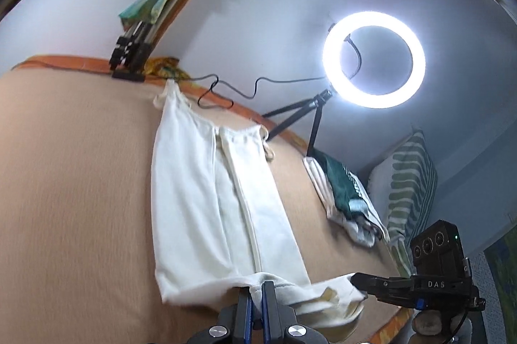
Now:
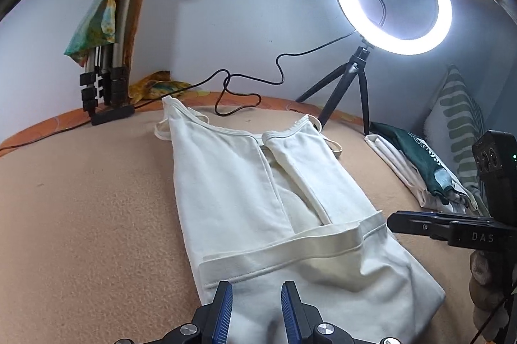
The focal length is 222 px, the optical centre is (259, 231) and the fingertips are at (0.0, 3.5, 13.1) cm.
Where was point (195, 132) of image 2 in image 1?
[179, 111]
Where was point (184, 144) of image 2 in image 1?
[170, 116]
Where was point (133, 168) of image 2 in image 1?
[129, 120]
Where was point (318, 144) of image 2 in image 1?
[256, 146]
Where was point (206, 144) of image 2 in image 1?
[183, 120]
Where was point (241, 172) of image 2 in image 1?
[197, 145]
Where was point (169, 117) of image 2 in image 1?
[167, 95]
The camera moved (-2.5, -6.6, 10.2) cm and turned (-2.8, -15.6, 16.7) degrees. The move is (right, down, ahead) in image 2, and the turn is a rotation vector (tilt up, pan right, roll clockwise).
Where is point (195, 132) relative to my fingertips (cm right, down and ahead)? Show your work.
In image 1: (179, 111)
Lens distortion: too large to triangulate
Depth ≈ 22.4 cm
Right of the camera ≈ -7.1 cm
Down from the camera ≈ -11.1 cm
From the fingertips = (right, down, depth) - fingertips = (-7.1, -11.1, 22.4) - (0.0, 3.5, 13.1) = (-7.1, -14.6, 9.3) cm
If I closed now, would that point be between the fingertips? no
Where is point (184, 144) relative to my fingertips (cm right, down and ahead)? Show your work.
In image 1: (170, 116)
Lens distortion: too large to triangulate
Depth ≈ 20.2 cm
Right of the camera ≈ -7.5 cm
Down from the camera ≈ -8.7 cm
From the fingertips = (right, down, depth) - fingertips = (-7.5, -8.7, 20.2) - (0.0, 3.5, 13.1) = (-7.5, -12.2, 7.1) cm
If I closed now, would that point be between the fingertips? no
